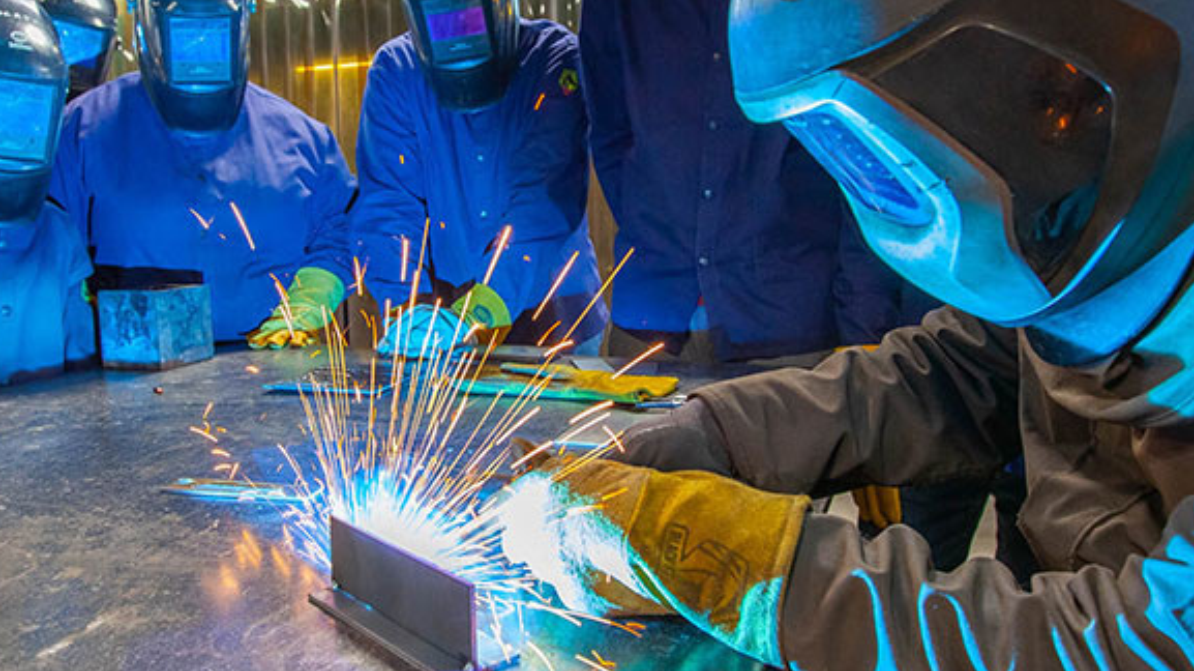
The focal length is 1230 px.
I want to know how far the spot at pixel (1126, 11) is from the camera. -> 26.9 inches
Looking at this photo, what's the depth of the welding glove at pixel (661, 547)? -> 31.2 inches
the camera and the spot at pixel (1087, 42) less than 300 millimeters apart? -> no
